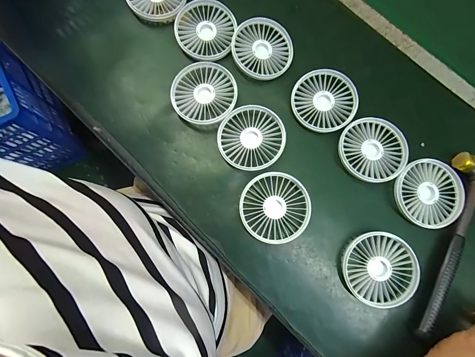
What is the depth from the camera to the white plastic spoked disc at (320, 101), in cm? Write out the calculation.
Edge pixels: (291, 101), (359, 101)
Real size across the view: about 9.4 cm
Size in pixels = 359 - 291 = 68 px
Focal length: about 250 px
Distance from the camera = focal length * real size / size in pixels = 250 * 9.4 / 68 = 34.6 cm
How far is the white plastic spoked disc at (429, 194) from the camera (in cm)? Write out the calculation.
Edge pixels: (393, 193), (464, 193)
Real size across the view: about 9.3 cm
Size in pixels = 464 - 393 = 71 px
Distance from the camera = focal length * real size / size in pixels = 250 * 9.3 / 71 = 32.7 cm
